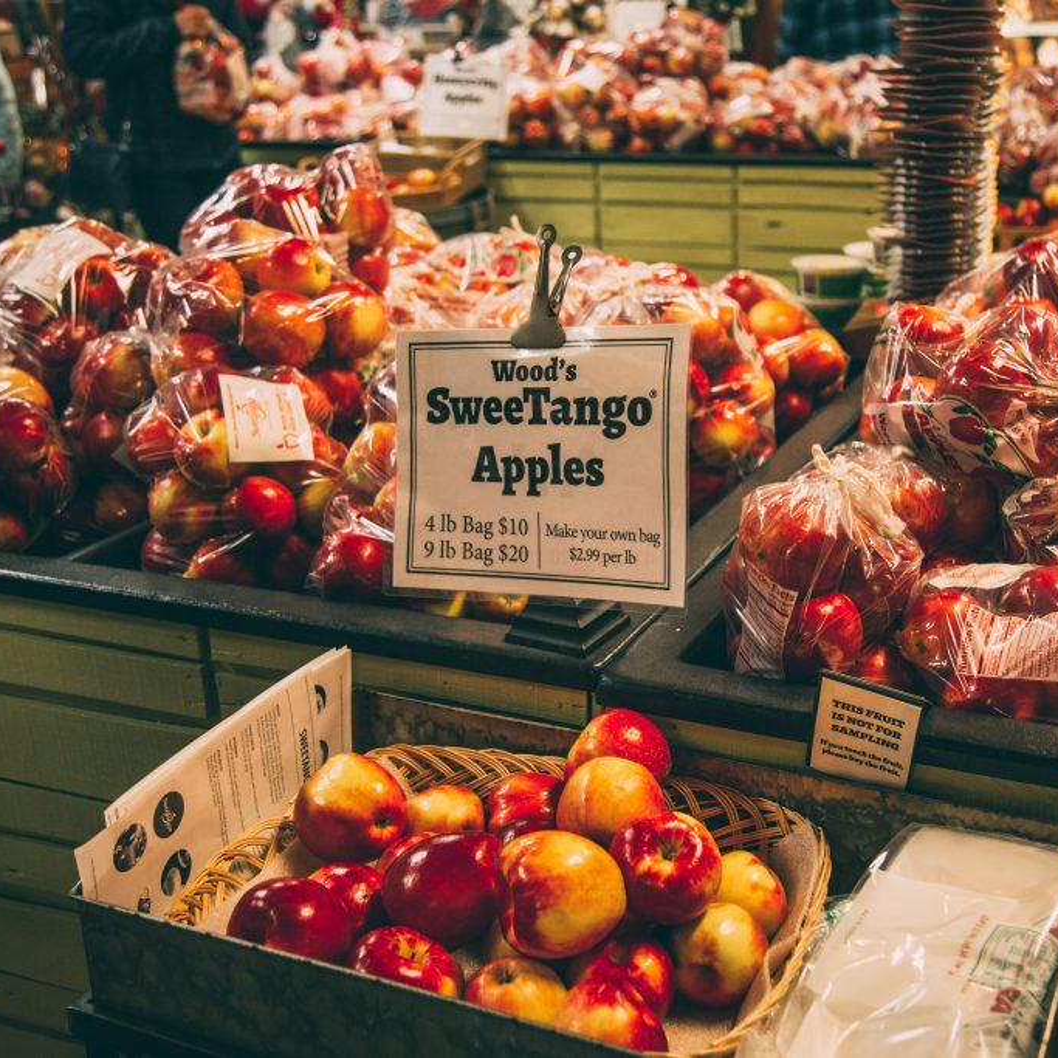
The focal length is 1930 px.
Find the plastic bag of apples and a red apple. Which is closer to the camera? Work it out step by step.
Plastic bag of apples: at (1046, 642), depth ≈ 137.2 cm
Red apple: at (558, 894), depth ≈ 124.5 cm
Comparison: 124.5 < 137.2
Closer: red apple
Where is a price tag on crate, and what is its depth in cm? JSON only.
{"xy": [542, 463], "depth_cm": 144.7}
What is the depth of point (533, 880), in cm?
125.1
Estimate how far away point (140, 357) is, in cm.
187.8
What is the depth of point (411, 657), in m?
1.52
